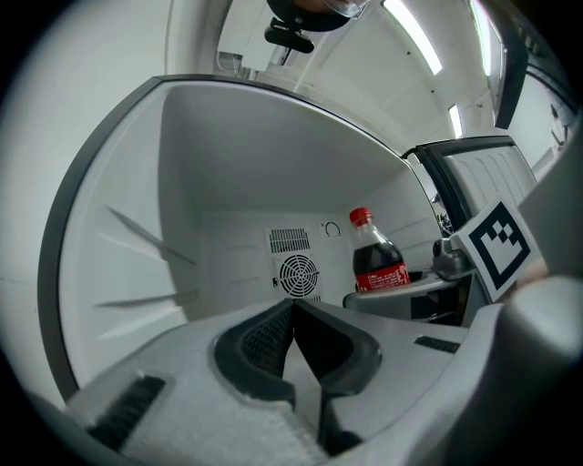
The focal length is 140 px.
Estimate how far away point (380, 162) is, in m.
0.19
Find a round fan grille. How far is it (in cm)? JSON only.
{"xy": [298, 274], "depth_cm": 26.1}
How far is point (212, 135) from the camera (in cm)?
10.6
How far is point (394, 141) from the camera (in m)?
2.54
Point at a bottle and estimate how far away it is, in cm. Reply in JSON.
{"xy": [379, 268], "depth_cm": 12.9}
